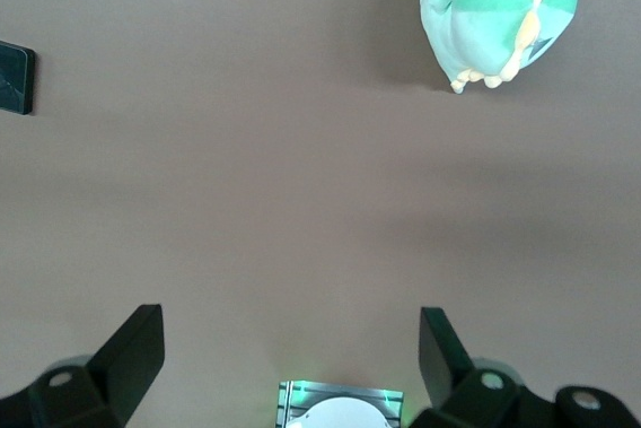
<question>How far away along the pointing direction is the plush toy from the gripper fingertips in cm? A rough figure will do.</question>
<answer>22</answer>
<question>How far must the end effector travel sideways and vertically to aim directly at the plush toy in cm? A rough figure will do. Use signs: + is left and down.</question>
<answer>[-16, -16]</answer>
